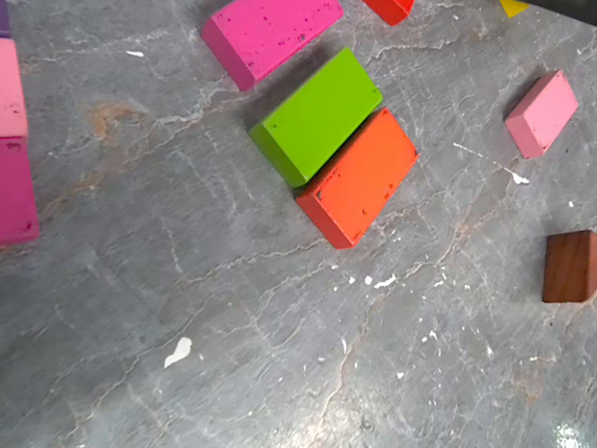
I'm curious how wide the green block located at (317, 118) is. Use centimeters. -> Roughly 2.9 cm.
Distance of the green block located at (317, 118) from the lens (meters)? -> Roughly 0.211 m.
